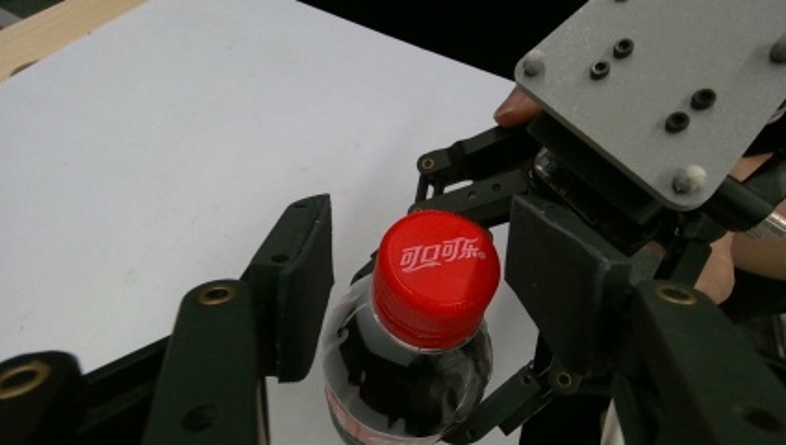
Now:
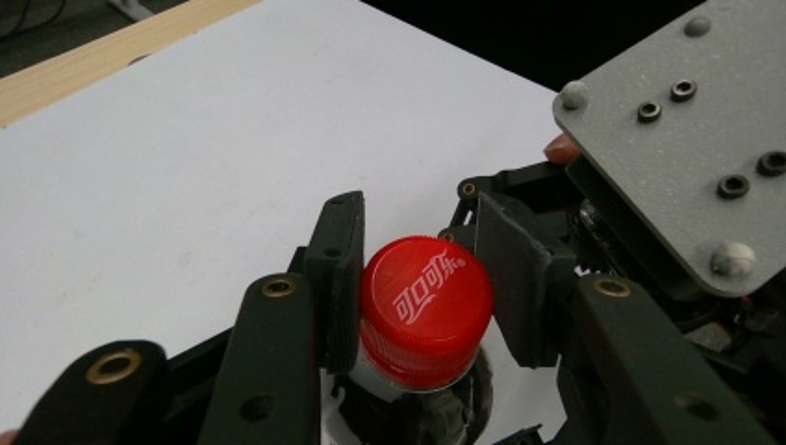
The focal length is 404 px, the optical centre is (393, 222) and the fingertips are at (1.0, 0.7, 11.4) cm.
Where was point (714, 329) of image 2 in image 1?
[652, 245]
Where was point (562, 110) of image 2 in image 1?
[525, 77]
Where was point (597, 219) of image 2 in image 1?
[552, 170]
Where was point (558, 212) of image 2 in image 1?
[513, 171]
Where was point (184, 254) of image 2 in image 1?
[128, 272]
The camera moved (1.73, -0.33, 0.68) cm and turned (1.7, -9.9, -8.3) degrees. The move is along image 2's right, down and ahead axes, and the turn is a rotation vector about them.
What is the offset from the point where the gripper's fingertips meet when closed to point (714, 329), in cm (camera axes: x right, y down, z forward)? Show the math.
Same point in image 1: (652, 245)
Lens distortion: small
With the camera's turn undone = (652, 245) rotated by (-1.7, 9.9, 8.3) degrees = (757, 309)
Parallax in x = 757 - 714 = 43 px
Pixels from centre = 757 - 393 = 364 px
Depth = (focal length * move right - pixels from centre * move ahead) / parallax = (404 * 1.73 - 364 * 0.68) / 43 = (698.92 - 247.52) / 43 = 451.4 / 43 = 10.5 cm
Right of the camera ~ 8.5 cm
Down from the camera ~ 2.8 cm
Offset = (right, down, depth) - fingertips = (8.5, 2.8, 10.5) - (1.0, 0.7, 11.4) = (7.5, 2.1, -0.9) cm
If I closed now, would that point be between the fingertips? no
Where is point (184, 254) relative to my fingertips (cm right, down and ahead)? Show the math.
Same point in image 1: (128, 272)
Lens distortion: small
With the camera's turn undone = (128, 272) rotated by (-1.7, 9.9, 8.3) degrees = (213, 248)
Parallax in x = 213 - 184 = 29 px
Pixels from centre = 213 - 393 = -180 px
Depth = (focal length * move right - pixels from centre * move ahead) / parallax = (404 * 1.73 - (-180) * 0.68) / 29 = (698.92 - (-122.4)) / 29 = 821.32 / 29 = 28.3 cm
Right of the camera = (x - centre x) * depth / focal length = (184 - 393) * 28.3 / 404 = -14.6 cm
Down from the camera = (y - centre y) * depth / focal length = (254 - 222) * 28.3 / 404 = 2.2 cm
Offset = (right, down, depth) - fingertips = (-14.6, 2.2, 28.3) - (1.0, 0.7, 11.4) = (-15.6, 1.5, 16.9) cm
If I closed now, would that point be between the fingertips? no
